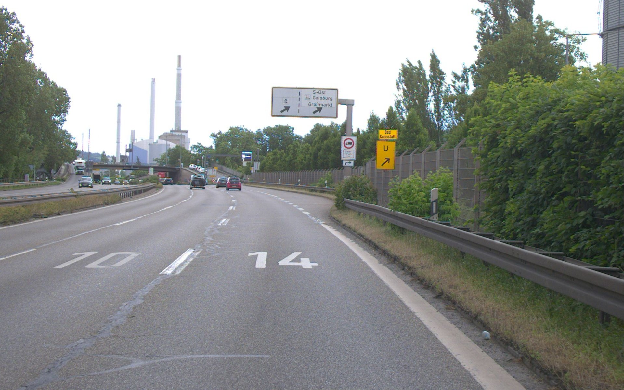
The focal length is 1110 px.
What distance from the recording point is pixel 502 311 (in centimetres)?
1121

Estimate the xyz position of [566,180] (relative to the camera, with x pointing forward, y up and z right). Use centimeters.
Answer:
(1359, 13, 314)

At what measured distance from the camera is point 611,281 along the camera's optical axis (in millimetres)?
9715

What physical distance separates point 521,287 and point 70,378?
5920 mm

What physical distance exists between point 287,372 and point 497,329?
2596 millimetres

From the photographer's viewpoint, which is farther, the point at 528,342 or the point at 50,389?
the point at 528,342

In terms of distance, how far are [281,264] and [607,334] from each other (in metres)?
10.6

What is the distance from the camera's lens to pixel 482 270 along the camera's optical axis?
14.6m

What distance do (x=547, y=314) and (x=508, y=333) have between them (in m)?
0.75

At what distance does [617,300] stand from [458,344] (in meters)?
1.89

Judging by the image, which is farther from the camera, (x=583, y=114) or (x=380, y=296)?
(x=380, y=296)

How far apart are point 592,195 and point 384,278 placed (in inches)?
175

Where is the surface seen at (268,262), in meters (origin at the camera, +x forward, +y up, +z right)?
(19.18, -1.22, -0.72)

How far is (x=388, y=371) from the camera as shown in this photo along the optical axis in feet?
28.8

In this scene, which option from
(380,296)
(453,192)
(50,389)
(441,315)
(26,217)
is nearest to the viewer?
(50,389)

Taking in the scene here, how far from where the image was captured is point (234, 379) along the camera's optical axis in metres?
8.44

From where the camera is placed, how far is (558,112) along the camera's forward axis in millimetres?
14576

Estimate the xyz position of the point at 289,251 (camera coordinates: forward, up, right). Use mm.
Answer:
(21955, -1186, -399)

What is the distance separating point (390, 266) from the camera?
61.0ft

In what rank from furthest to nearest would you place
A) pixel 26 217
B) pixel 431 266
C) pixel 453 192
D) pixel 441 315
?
pixel 26 217 > pixel 453 192 > pixel 431 266 > pixel 441 315

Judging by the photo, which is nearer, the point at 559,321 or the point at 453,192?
the point at 559,321

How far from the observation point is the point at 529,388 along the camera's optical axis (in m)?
8.14

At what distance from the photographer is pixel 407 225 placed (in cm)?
2409
